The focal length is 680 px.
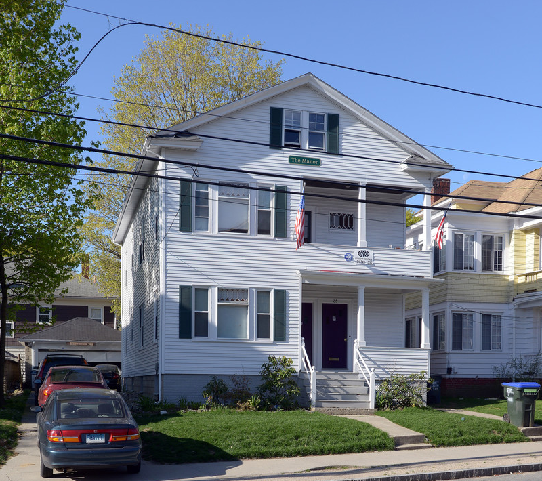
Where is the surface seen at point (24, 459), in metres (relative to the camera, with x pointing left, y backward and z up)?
(4.74, -13.02, -4.21)

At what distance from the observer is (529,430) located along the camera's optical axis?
53.6 ft

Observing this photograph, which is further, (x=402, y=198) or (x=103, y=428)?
(x=402, y=198)

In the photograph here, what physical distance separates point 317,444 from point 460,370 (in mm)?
13724

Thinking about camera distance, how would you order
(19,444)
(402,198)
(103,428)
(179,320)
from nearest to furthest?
(103,428) → (19,444) → (179,320) → (402,198)

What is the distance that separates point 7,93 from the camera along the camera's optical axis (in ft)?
63.4

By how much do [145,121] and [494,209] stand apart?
1671cm

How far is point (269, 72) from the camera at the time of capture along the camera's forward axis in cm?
3345

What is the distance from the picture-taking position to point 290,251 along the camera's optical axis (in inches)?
848

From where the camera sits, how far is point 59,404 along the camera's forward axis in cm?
1177

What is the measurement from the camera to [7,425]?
1697cm

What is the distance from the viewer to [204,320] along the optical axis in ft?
67.3

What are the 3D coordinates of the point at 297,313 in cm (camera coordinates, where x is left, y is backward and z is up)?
(-82, -2138, -230)

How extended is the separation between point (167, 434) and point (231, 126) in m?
10.4

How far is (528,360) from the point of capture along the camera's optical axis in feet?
85.9

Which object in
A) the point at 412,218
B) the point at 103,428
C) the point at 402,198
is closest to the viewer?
the point at 103,428

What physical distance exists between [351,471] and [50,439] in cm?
533

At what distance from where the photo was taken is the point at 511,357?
2669 centimetres

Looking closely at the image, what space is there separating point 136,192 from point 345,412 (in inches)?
478

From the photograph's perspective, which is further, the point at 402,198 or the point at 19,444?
the point at 402,198

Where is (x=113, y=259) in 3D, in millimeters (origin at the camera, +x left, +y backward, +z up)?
(8405, -36100, -993)

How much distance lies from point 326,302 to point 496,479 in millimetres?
11878

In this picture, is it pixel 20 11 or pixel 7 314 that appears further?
pixel 7 314
